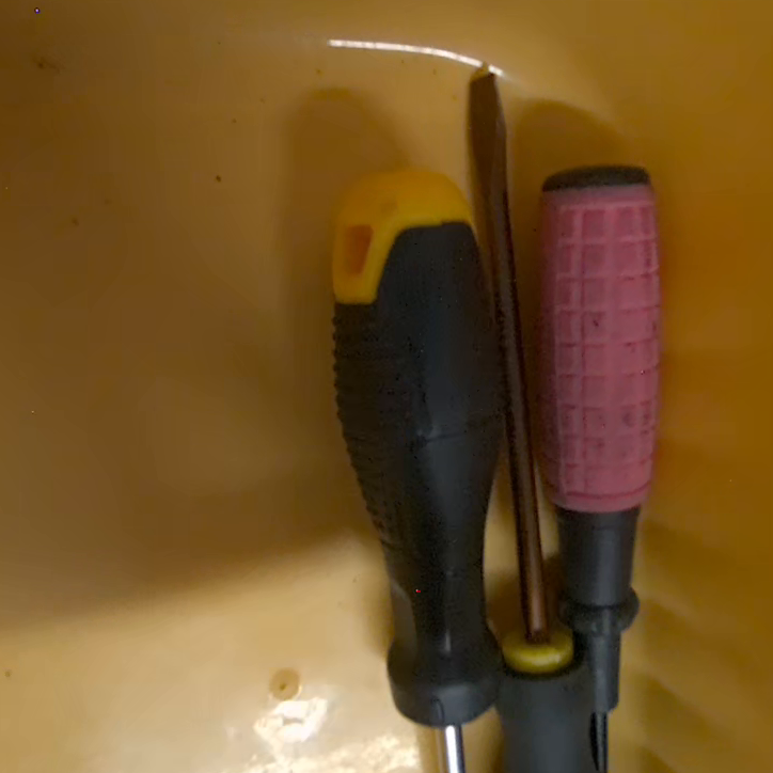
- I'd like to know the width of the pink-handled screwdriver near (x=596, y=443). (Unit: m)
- 0.018m
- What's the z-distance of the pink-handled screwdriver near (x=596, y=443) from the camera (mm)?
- Depth: 123mm.
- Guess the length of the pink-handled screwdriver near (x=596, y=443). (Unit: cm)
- Probably 10.4cm.
